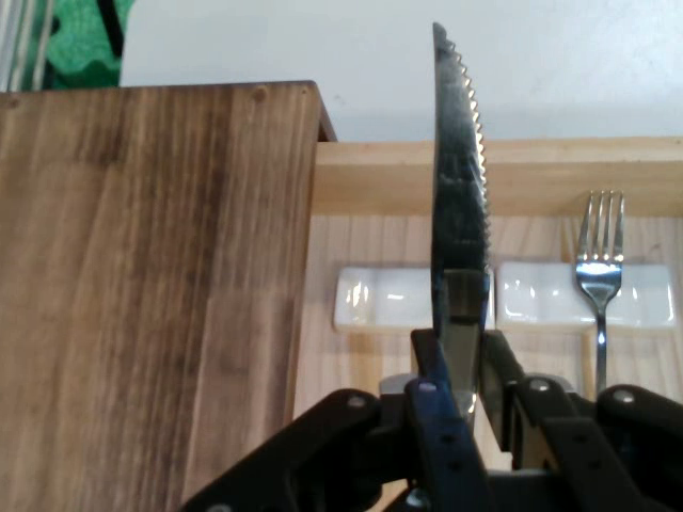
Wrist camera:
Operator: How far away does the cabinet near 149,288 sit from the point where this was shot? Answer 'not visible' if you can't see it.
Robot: 36.0 cm.
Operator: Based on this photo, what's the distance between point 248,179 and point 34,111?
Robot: 15.5 cm.
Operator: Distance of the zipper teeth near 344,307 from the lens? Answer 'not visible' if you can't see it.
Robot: not visible
